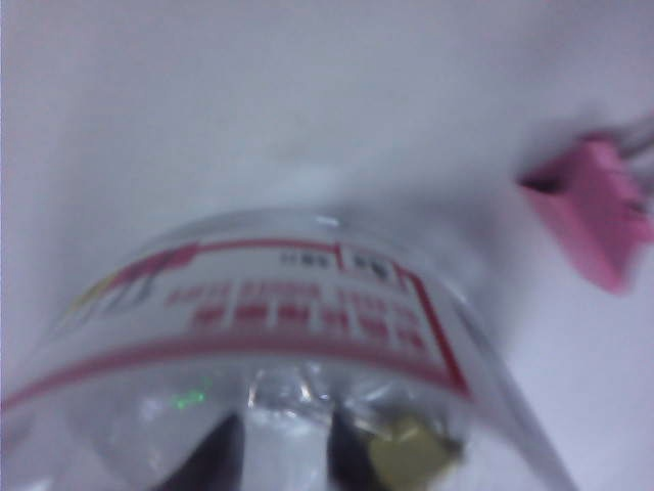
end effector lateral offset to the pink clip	53 mm to the right
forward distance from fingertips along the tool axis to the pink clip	14 mm
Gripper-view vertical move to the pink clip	up
